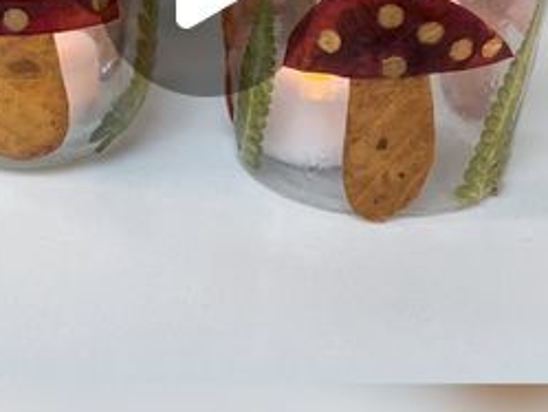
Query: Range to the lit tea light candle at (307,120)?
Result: 52.9 centimeters.
